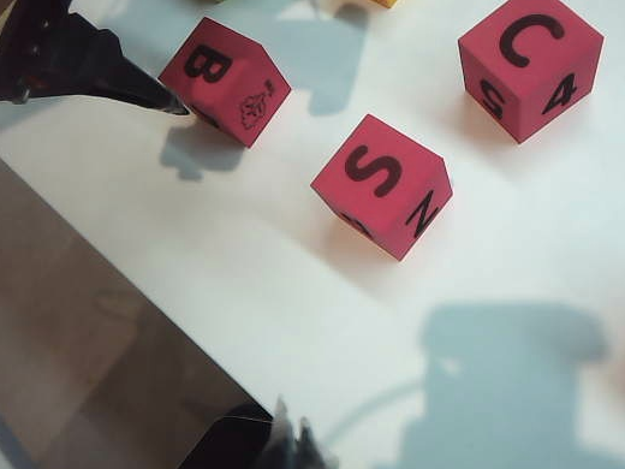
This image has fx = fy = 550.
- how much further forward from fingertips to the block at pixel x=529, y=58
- Around 219 mm to go.
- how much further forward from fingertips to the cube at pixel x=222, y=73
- Around 267 mm to go.
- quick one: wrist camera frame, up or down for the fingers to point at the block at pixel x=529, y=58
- Shift up, then it points at the block at pixel x=529, y=58.
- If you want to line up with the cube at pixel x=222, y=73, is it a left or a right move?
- Left!
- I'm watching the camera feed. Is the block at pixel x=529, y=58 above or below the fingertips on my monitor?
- The block at pixel x=529, y=58 appears above the fingertips in the image.
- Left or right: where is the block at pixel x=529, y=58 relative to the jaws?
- Easy: right.
